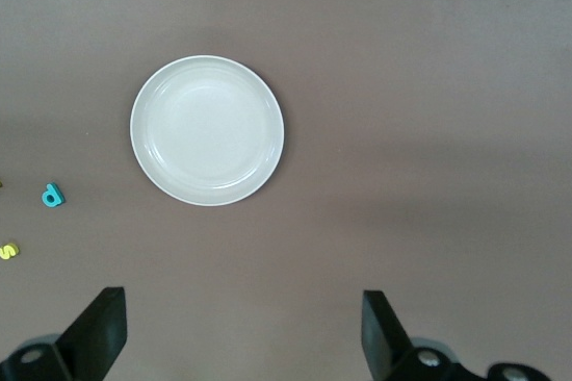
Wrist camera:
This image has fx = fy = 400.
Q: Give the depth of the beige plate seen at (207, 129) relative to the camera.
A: Around 54.3 centimeters
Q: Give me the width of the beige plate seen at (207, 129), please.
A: Around 20.1 centimeters
